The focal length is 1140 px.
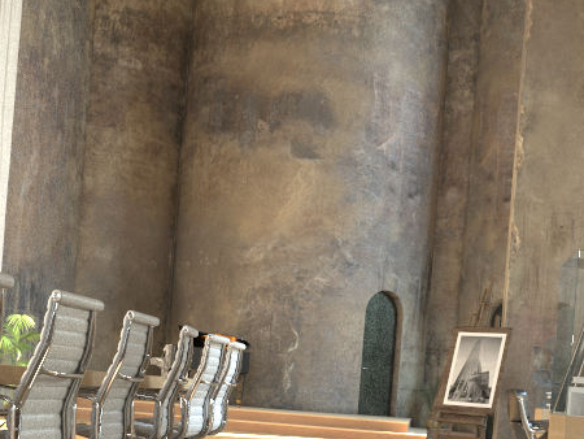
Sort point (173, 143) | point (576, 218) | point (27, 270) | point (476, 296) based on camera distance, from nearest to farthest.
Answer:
point (576, 218), point (27, 270), point (476, 296), point (173, 143)

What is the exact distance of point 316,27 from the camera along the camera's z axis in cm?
2092

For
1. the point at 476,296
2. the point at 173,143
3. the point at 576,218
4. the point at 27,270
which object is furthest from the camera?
the point at 173,143

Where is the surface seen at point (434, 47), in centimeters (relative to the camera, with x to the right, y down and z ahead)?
(265, -316, 2191)

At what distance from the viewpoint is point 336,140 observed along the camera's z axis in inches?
813

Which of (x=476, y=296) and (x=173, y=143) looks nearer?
(x=476, y=296)

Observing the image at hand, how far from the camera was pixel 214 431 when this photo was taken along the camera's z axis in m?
7.62

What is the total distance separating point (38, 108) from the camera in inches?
742

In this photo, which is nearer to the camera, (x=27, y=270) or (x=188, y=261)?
(x=27, y=270)

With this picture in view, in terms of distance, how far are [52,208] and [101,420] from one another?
1547 centimetres

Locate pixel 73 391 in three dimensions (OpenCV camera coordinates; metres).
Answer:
(-0.80, 0.63, 4.14)

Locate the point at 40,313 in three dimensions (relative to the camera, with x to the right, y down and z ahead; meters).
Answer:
(-4.22, 1.58, 19.21)

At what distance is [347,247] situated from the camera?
20439 millimetres

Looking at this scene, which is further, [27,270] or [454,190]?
[454,190]

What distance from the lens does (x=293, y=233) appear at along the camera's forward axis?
2039 cm

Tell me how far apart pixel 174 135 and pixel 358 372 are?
599cm

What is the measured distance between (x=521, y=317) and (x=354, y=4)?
9.24m

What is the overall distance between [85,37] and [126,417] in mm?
16870

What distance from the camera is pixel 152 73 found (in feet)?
72.7

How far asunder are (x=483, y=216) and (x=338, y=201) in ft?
9.32

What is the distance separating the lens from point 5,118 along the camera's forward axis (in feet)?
55.8

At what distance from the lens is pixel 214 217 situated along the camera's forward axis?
21078 millimetres

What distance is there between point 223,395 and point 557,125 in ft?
24.2
